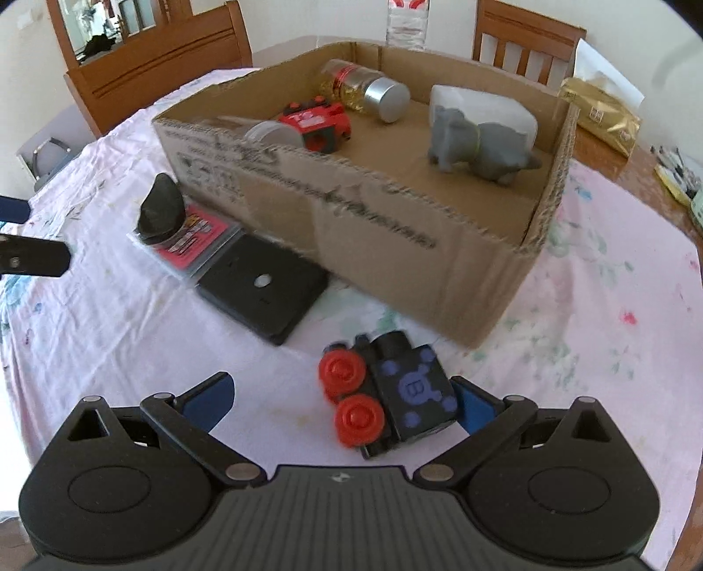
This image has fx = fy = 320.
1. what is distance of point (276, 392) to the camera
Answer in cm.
15.6
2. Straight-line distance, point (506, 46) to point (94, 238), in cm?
125.6
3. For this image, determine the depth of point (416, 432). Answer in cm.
11.6
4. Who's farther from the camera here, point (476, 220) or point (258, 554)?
point (476, 220)
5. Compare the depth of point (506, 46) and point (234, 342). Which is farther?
point (506, 46)
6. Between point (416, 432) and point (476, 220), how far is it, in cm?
13.8
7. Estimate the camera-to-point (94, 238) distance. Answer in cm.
22.9
